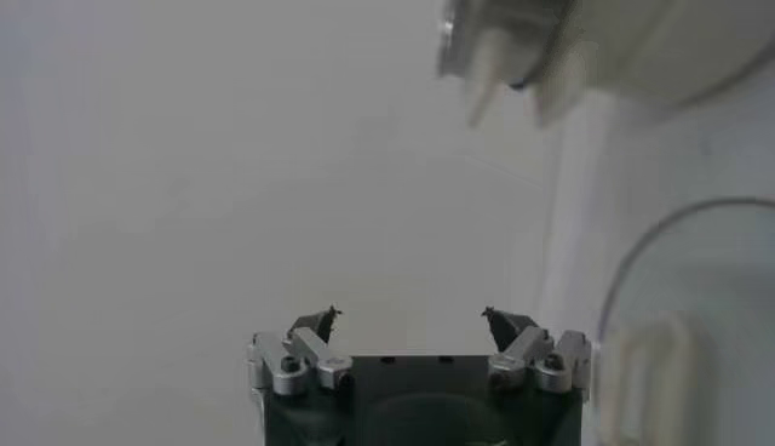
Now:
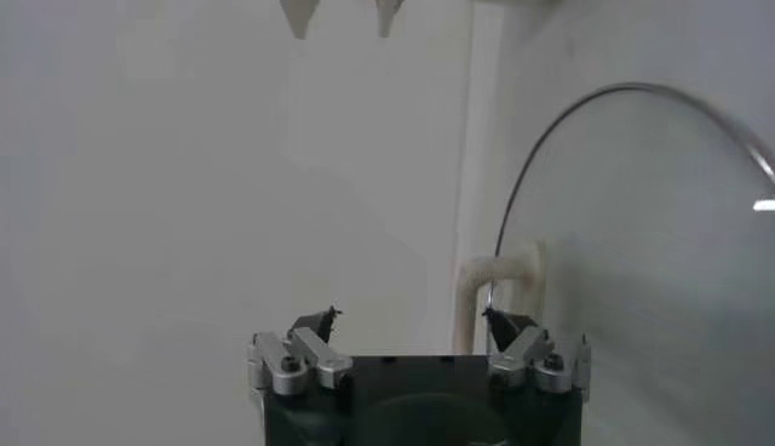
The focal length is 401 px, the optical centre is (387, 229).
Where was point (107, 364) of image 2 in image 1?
[226, 372]
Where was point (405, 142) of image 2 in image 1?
[495, 187]
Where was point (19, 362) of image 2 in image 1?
[157, 365]
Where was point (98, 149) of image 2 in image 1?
[230, 185]
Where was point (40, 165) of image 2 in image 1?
[184, 197]
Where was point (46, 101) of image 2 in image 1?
[192, 143]
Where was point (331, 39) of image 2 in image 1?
[431, 93]
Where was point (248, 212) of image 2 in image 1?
[353, 245]
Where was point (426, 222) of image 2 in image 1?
[511, 261]
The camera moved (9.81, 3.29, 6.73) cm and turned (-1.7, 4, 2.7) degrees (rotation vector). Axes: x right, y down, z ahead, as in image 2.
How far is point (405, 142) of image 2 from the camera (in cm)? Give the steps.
In image 1: (495, 187)
Lens distortion: small
With the camera's turn undone = (495, 187) rotated by (1.7, -4, -2.7) degrees = (463, 171)
Parallax in x = 463 - 405 = 58 px
Pixels from centre = 463 - 387 = 76 px
Depth = (focal length × move right - pixels from centre × move ahead) / parallax = (401 × 9.81 - 76 × 6.73) / 58 = (3933.81 - 511.48) / 58 = 3422.33 / 58 = 59.0 cm
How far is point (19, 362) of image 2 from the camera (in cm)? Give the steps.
In image 1: (157, 365)
Lens distortion: small
With the camera's turn undone = (157, 365) rotated by (1.7, -4, -2.7) degrees = (128, 369)
Parallax in x = 128 - 19 = 109 px
Pixels from centre = 128 - 387 = -259 px
Depth = (focal length × move right - pixels from centre × move ahead) / parallax = (401 × 9.81 - (-259) × 6.73) / 109 = (3933.81 - (-1743.07)) / 109 = 5676.88 / 109 = 52.1 cm
